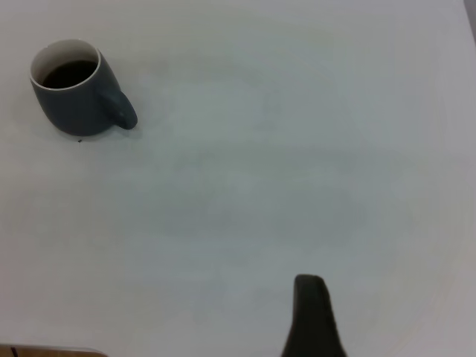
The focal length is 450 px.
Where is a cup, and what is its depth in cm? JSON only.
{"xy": [74, 89], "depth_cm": 49.9}
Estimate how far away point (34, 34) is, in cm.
65.6
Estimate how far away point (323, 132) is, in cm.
57.1
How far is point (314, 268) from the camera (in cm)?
48.5
